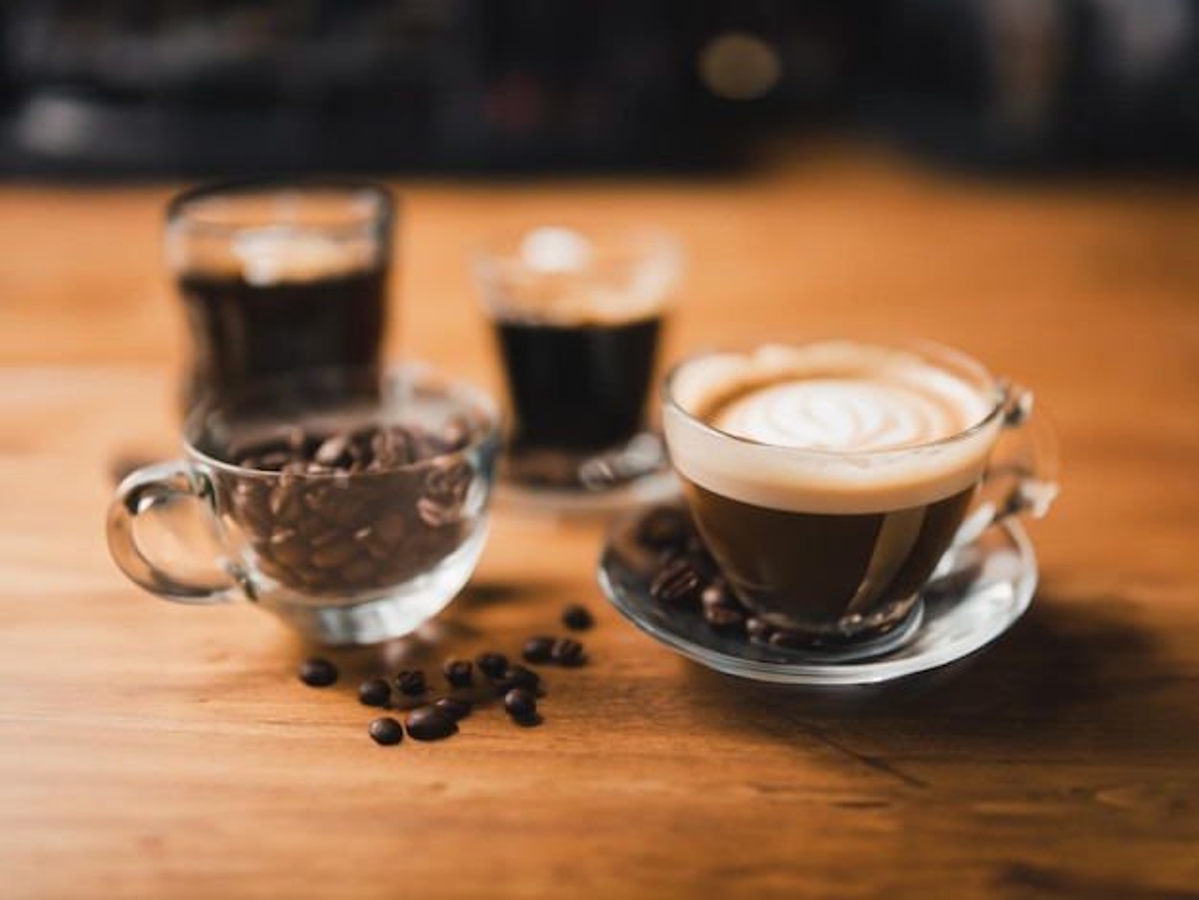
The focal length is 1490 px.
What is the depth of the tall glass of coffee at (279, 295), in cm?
53.0
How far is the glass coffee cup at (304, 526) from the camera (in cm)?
40.3
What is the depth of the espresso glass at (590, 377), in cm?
55.0
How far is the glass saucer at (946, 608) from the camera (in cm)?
41.1
